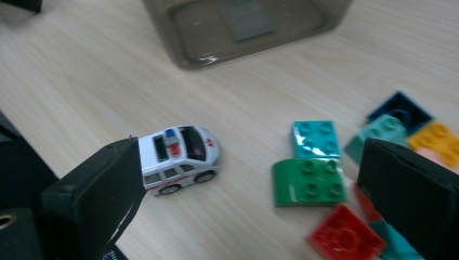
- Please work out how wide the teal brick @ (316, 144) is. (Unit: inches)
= 1.3
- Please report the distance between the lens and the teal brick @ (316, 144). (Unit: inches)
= 7.0
